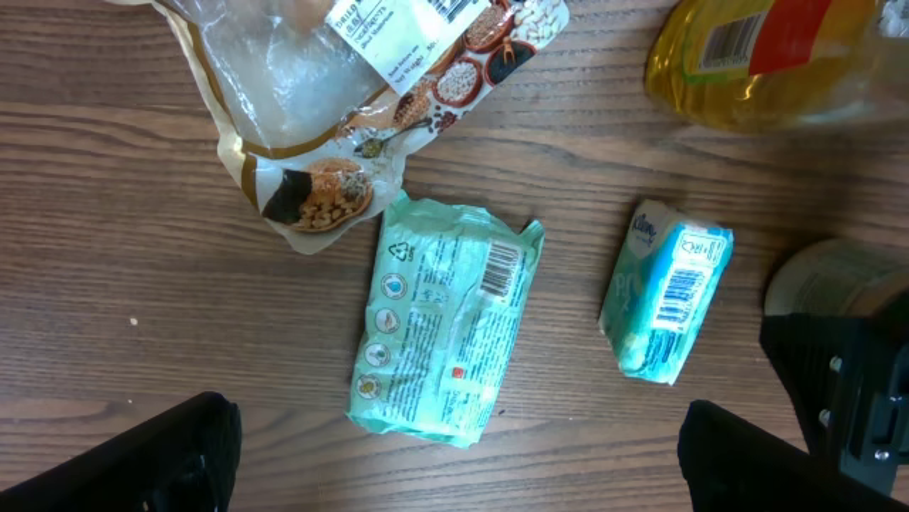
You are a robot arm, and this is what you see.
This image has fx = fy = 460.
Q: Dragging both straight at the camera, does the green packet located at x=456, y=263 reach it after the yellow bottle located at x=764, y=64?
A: Yes
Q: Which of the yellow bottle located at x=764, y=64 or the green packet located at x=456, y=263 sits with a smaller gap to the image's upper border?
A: The yellow bottle
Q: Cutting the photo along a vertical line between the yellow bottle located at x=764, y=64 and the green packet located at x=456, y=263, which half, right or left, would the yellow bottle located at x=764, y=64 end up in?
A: Right
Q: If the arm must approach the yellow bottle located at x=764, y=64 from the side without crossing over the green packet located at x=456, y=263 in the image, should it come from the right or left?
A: Right
